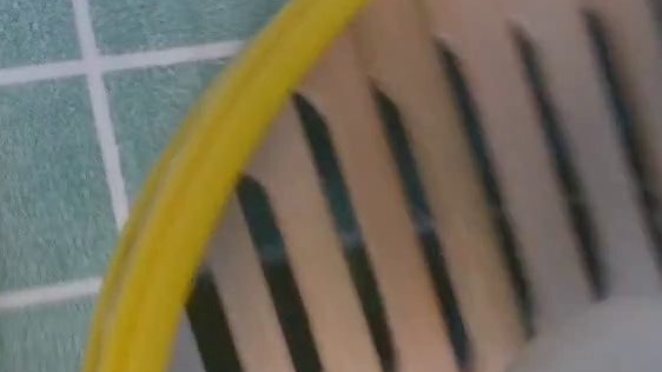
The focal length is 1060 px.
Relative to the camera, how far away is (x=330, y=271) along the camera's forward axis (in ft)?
0.585

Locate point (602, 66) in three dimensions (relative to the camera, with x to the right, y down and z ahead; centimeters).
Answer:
(4.9, -2.1, 19.7)

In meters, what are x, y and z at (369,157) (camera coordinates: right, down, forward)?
(0.006, -0.005, 0.182)

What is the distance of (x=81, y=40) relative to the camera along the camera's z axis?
0.198 meters

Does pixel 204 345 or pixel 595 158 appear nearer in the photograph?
pixel 204 345

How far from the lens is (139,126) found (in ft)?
0.654

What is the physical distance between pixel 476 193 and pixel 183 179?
0.062 metres

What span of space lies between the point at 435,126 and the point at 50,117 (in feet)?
0.229

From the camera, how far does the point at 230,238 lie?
0.174 meters

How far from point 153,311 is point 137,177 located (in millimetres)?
64

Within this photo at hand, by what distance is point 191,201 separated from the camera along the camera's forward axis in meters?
0.144

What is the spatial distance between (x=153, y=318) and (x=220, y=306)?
0.037 metres

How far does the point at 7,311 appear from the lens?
0.623 ft

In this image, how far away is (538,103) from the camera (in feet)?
0.636

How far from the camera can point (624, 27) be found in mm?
198

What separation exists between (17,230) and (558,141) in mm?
99

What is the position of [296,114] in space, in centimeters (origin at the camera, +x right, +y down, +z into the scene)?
(-0.6, -1.2, 17.9)

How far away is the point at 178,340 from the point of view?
0.565ft

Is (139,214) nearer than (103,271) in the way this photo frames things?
Yes

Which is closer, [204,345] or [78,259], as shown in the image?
[204,345]

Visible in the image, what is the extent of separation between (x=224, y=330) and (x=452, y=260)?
42 millimetres
